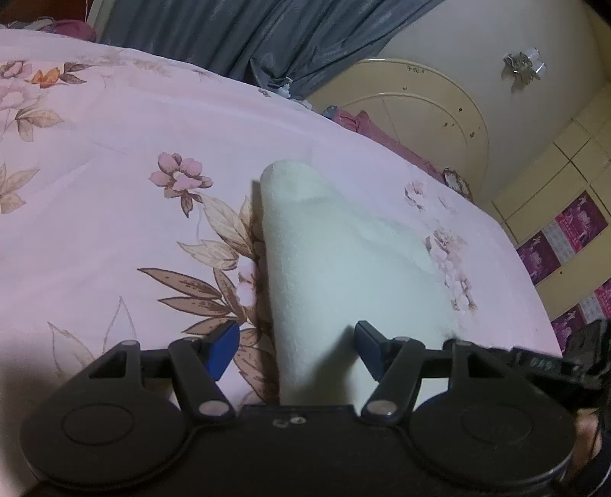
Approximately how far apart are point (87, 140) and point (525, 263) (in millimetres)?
2781

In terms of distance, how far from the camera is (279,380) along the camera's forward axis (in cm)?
14.1

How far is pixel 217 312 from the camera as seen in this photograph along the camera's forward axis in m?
0.16

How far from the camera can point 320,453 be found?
0.05 m

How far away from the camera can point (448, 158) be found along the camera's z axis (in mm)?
1779

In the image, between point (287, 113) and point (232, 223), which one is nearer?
point (232, 223)

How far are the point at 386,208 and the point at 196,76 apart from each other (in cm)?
31.2

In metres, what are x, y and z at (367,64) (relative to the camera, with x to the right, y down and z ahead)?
(0.367, -1.028, 1.214)

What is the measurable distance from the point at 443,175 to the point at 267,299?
6.950 feet

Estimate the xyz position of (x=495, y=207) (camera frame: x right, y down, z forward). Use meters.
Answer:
(1.864, -0.500, 2.186)

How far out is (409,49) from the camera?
3.752ft

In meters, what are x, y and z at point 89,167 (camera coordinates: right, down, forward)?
(-0.147, -0.065, 0.154)

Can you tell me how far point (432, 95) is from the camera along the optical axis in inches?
54.07

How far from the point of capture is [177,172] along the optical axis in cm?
20.0

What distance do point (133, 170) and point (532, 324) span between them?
856 mm

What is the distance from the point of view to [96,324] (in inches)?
4.52

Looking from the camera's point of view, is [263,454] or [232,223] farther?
[232,223]

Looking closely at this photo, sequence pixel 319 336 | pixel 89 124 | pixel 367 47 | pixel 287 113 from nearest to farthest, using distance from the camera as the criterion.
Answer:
pixel 319 336 → pixel 89 124 → pixel 287 113 → pixel 367 47

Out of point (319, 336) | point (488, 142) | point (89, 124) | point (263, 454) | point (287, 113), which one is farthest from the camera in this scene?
point (488, 142)

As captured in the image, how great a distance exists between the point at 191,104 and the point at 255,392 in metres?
0.28

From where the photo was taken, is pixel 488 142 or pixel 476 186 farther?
pixel 476 186

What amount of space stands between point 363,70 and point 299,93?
1.236 ft

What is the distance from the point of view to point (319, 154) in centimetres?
34.4
